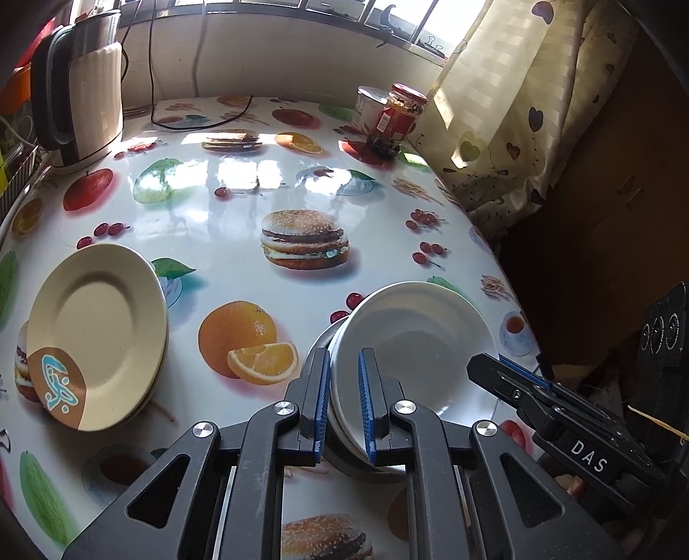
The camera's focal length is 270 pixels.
### What's the depth of the spot at pixel (290,508) in this frame (centimetres)? Format: JSON
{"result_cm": 14.0}

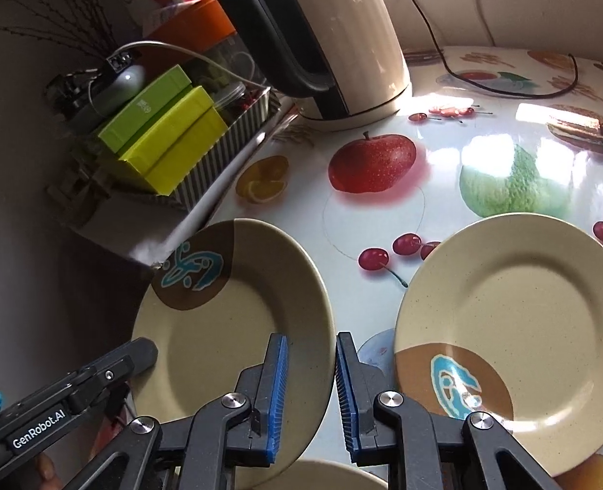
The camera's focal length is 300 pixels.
### What's the depth of the spot at pixel (499,55) in this frame (centimetres)? Format: JSON
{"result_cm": 29.0}

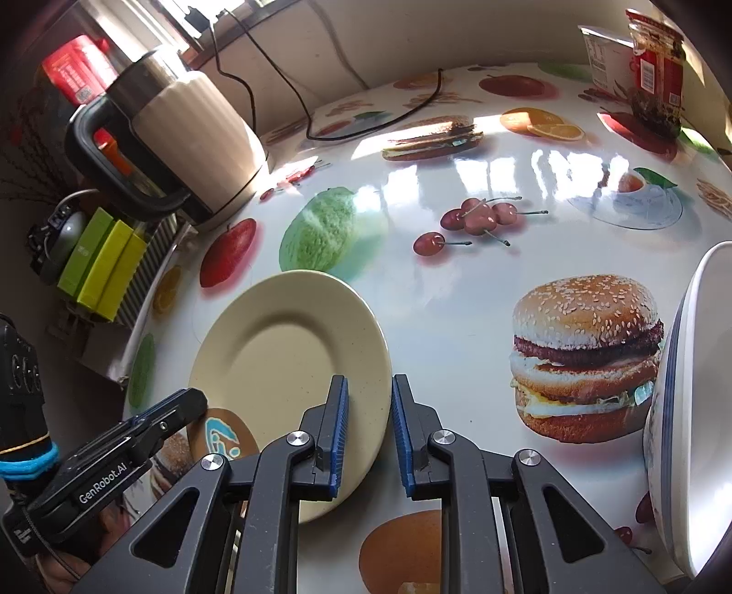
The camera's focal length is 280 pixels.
### What's the depth of the spot at pixel (201,395) in this frame (centimetres)? Format: JSON
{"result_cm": 15.2}

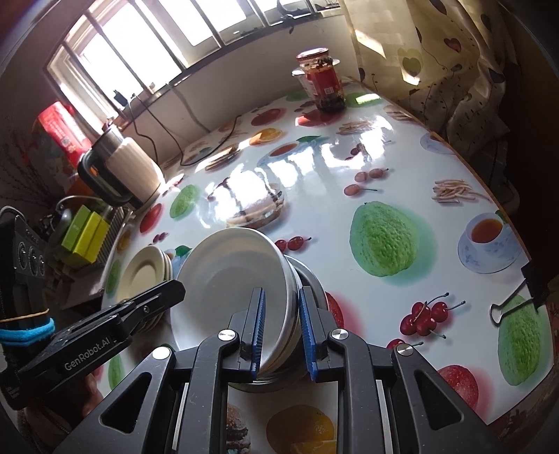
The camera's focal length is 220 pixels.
### What's the depth of the spot at pixel (121,353) in this frame (centimetres)? Format: JSON
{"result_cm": 26.8}

